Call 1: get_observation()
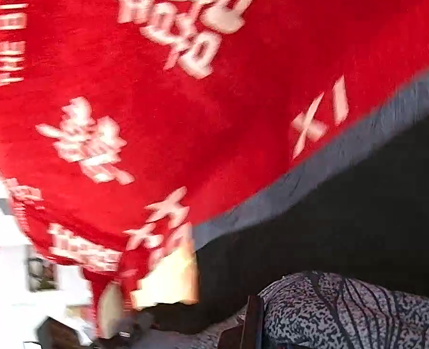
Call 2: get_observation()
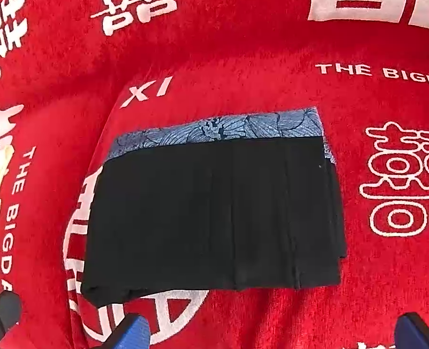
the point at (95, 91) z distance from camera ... 0.564 m
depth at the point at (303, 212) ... 0.272 m
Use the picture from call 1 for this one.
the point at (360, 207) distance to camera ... 0.218 m
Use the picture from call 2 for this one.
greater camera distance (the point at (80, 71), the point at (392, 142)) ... The point at (80, 71)
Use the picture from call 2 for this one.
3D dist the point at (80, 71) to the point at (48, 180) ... 0.218 m
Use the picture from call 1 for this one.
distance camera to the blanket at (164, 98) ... 0.386 m
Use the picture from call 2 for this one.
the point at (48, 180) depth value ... 0.486 m
